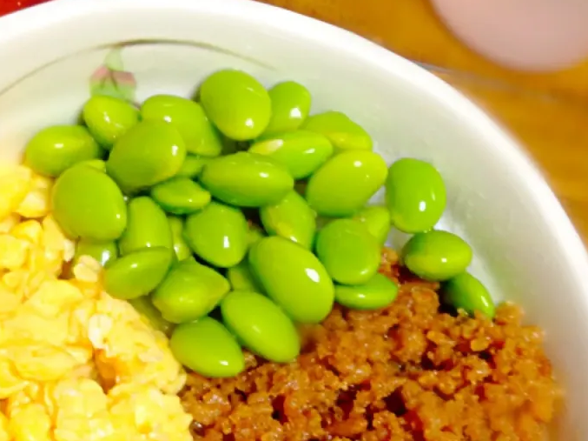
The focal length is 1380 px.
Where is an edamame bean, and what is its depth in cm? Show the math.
Pixel: (246, 180)
Endpoints: (199, 176), (294, 185)
Span in the image = √((294 - 199)² + (185 - 176)²) = 95 px
True span ≈ 1.6 cm
Distance = focal length · true span / span in the image = 1380 · 1.6 / 95 = 23.2 cm
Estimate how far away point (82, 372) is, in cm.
23.4
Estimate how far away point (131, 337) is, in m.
0.23
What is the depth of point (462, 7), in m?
0.29
